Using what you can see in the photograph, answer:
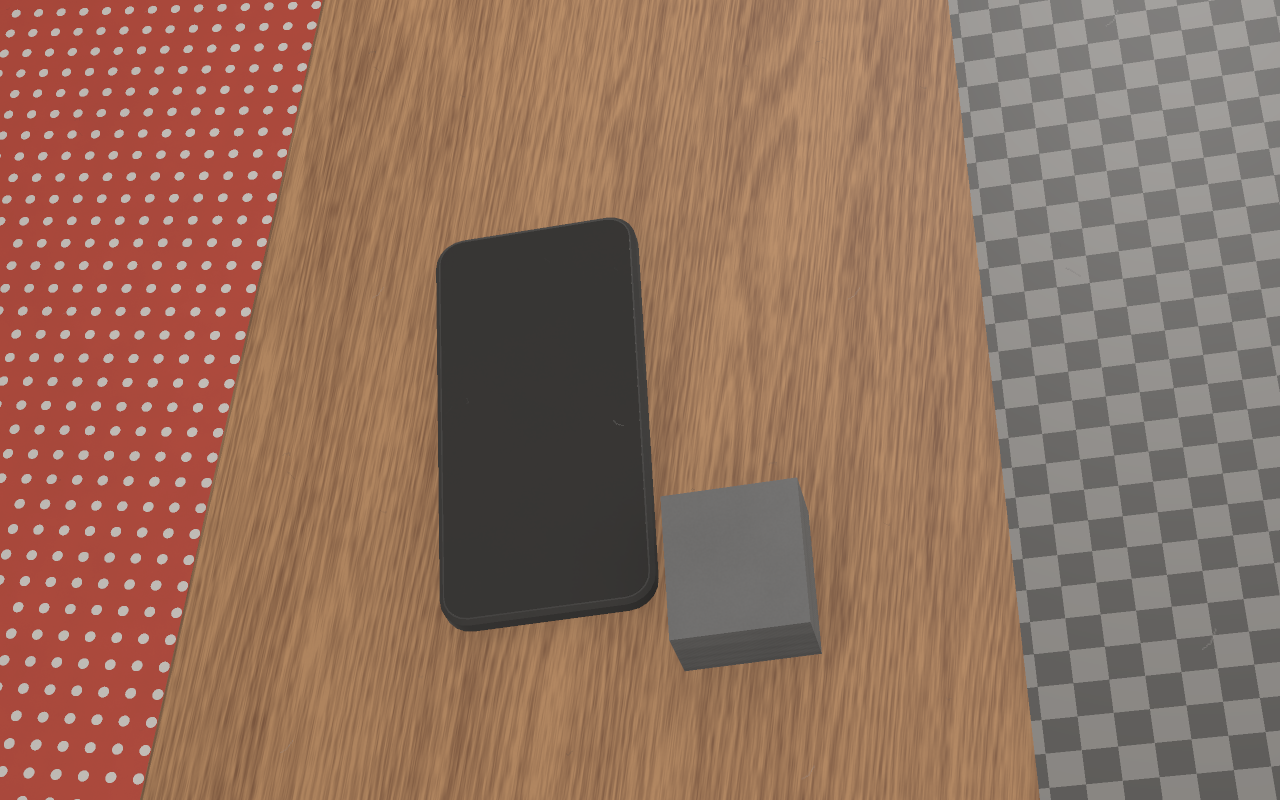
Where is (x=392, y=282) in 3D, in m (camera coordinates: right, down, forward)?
(-0.087, -0.041, 0.846)

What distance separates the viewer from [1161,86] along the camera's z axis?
0.816 metres

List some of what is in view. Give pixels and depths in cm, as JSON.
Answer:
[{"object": "phone", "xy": [543, 427], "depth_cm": 79.5}]

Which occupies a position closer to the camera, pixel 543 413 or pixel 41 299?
pixel 543 413

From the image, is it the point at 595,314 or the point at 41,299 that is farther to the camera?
the point at 41,299

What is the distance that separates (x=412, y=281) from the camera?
0.844 m

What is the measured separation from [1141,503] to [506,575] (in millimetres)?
202

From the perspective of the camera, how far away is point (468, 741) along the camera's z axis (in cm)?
75.5

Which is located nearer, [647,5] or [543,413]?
[543,413]

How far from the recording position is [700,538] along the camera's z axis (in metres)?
0.745

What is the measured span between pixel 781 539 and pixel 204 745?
199 mm

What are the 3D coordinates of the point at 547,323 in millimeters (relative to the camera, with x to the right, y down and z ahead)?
(-31, -26, 814)

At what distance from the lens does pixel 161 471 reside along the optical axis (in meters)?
1.571

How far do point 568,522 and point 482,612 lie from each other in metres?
0.040

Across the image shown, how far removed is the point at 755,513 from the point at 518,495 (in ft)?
0.281

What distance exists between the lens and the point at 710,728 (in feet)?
2.430

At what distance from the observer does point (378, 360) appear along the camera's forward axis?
2.727 feet

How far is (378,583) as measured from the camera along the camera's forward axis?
0.789 metres
